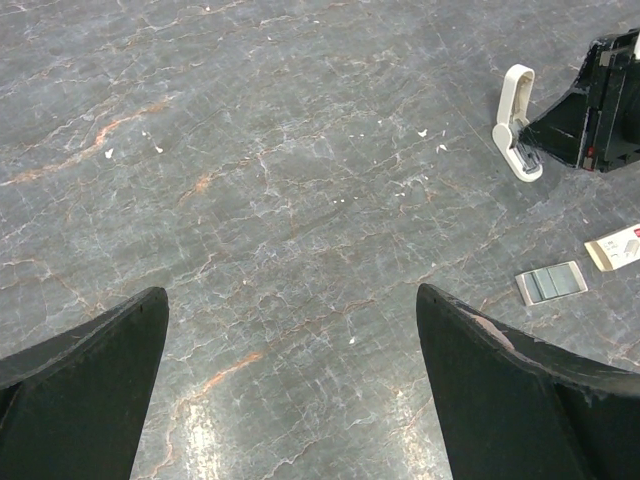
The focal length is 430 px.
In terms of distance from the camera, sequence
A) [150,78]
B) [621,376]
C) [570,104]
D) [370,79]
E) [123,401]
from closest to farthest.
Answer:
[621,376] < [123,401] < [570,104] < [150,78] < [370,79]

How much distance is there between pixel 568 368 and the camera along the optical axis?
0.08m

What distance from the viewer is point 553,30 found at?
0.53 meters

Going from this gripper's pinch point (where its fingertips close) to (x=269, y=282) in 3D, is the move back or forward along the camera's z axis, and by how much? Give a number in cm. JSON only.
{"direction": "forward", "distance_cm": 23.4}

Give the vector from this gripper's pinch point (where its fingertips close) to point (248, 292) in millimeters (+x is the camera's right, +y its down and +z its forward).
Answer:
(-53, 27, 229)

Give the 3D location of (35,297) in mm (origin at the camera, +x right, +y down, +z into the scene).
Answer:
(-243, 49, 352)

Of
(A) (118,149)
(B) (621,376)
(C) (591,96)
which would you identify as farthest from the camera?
(A) (118,149)

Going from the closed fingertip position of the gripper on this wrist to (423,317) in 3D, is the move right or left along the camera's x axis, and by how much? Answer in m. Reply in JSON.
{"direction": "right", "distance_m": 0.044}

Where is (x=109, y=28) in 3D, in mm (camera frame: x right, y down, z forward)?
(-228, -229, 452)

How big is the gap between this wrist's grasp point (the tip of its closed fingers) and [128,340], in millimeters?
56

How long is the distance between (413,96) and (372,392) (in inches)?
12.05

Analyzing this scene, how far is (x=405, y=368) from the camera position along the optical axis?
37.3 cm

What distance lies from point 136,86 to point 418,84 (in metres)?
0.30

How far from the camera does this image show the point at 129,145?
410mm

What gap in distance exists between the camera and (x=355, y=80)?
467mm

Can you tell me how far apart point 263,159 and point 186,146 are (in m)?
0.08

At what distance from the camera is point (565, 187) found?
17.90 inches

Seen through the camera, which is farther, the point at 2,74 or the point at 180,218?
the point at 2,74

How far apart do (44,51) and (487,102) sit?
0.47 metres

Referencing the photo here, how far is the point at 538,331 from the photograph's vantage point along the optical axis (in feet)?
1.31

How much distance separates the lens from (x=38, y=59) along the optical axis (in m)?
0.43

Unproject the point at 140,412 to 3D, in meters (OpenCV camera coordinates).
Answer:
(-0.051, 0.049, 0.120)

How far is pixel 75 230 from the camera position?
0.38 metres

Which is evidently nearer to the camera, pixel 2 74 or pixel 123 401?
pixel 123 401

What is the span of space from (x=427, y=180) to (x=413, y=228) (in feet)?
0.18

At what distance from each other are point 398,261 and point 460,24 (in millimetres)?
306

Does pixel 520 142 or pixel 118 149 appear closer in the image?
pixel 118 149
